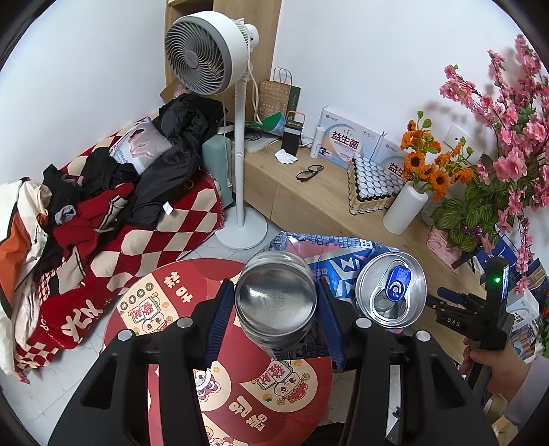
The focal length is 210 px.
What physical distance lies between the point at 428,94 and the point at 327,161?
1.875 ft

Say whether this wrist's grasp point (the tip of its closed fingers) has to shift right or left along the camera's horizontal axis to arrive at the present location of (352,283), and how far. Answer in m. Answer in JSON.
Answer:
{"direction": "right", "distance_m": 0.052}

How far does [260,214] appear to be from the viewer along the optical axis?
1.232 metres

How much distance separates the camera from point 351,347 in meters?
0.066

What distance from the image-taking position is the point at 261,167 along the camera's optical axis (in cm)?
83.8

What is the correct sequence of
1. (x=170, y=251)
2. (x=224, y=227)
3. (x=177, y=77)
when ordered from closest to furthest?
(x=177, y=77), (x=170, y=251), (x=224, y=227)

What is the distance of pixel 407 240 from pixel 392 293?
72.3 cm

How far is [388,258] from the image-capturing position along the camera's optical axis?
4.80 inches

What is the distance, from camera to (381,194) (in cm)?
67.5

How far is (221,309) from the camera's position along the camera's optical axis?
0.092 meters

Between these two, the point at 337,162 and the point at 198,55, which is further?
the point at 337,162

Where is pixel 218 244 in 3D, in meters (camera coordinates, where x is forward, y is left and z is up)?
(1.105, 0.292, -0.088)

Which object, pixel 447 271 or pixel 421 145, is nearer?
pixel 421 145

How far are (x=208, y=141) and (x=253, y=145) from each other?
21.4 centimetres

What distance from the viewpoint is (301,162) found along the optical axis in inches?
35.01

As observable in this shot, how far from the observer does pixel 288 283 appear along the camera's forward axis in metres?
0.114

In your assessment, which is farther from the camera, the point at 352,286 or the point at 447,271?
the point at 447,271

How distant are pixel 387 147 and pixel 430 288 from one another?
1.823 ft

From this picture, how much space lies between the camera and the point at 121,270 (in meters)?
0.681

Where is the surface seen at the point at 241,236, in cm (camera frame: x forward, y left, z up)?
(112.7, 17.3, -4.8)

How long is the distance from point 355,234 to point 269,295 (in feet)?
2.080

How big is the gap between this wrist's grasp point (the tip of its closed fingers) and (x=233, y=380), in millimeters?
405

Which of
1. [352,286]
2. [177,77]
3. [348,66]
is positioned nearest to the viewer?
[352,286]

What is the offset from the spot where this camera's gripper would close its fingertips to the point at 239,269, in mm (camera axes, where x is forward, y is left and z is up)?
(427, 90, -76)

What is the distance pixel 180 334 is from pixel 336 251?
10.9cm

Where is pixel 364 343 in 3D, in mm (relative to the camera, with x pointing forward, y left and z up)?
(65, -34, -43)

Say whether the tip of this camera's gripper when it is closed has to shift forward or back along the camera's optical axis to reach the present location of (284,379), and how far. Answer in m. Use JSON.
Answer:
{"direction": "forward", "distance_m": 0.263}
